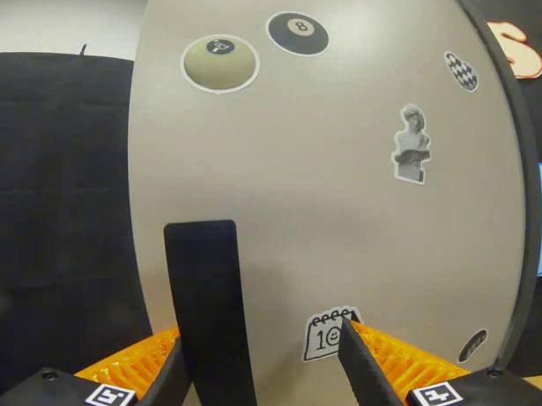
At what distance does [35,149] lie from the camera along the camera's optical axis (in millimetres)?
767

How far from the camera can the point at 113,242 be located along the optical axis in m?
0.903

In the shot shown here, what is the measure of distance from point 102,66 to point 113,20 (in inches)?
22.58

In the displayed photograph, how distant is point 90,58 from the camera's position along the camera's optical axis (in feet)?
3.018

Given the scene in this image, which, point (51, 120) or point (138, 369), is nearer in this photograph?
point (138, 369)

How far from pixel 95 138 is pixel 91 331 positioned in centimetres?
80.4

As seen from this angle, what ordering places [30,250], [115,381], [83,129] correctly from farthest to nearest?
[83,129] → [30,250] → [115,381]

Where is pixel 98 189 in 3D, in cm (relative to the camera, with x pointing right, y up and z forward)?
(-61.9, 5.9, 90.7)

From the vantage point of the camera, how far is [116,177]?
3.136 ft

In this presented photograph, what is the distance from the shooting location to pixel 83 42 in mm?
1004

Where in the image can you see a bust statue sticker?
(412, 144)

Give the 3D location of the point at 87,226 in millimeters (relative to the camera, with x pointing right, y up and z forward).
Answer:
(-637, -89, 858)

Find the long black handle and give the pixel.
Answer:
(211, 324)

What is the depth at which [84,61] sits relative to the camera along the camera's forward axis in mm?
902

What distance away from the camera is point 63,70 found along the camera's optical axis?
0.839 meters

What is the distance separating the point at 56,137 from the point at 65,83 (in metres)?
0.284

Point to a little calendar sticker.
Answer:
[324, 337]

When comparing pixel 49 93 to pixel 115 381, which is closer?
pixel 115 381

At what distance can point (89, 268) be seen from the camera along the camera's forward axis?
2.728 feet

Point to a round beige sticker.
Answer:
(220, 63)

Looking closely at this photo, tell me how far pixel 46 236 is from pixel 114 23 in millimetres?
1358
